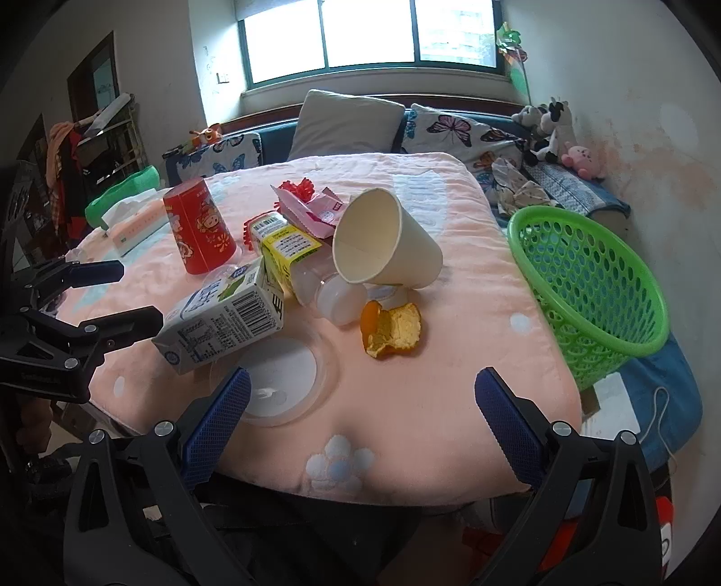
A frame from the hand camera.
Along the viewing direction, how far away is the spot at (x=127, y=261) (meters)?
0.380 m

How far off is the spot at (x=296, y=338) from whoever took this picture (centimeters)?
22.3 cm

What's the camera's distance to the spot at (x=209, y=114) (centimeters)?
131.1 cm

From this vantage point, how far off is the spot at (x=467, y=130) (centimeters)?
106.5 cm

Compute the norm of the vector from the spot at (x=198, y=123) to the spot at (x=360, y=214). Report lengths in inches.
71.0 in

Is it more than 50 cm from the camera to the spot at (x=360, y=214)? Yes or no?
no

